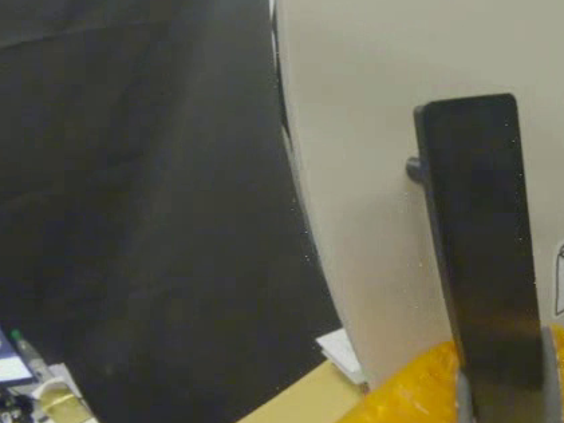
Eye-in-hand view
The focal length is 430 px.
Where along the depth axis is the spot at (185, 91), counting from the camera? Along the camera's viewing axis, the spot at (185, 91) is 110.3 cm out.
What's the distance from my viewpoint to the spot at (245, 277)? Along the camera's viewing axis, the spot at (245, 277) is 120.0 cm out.
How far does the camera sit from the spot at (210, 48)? The range from the camera to the spot at (210, 48) is 110.3 cm.
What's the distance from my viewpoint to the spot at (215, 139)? The spot at (215, 139) has a depth from the camera of 114.0 cm.
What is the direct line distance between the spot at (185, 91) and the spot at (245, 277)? The straight-line distance between the spot at (185, 91) and the spot at (245, 277) is 57.5 cm.
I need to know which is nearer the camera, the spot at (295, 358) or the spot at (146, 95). Depth-wise, of the spot at (295, 358) and the spot at (146, 95), the nearer is the spot at (146, 95).
